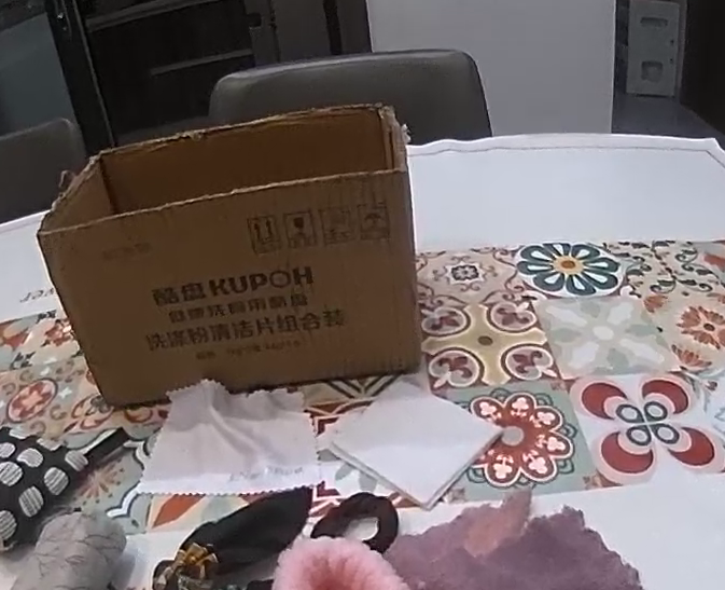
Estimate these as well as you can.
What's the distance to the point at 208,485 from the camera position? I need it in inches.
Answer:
16 inches
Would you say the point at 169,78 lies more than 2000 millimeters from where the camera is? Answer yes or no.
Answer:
Yes
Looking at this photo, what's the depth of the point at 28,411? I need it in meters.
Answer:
0.49 meters
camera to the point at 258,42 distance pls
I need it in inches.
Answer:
72 inches
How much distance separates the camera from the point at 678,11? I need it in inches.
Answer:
129 inches
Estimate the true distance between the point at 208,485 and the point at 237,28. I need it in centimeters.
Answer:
349 centimeters
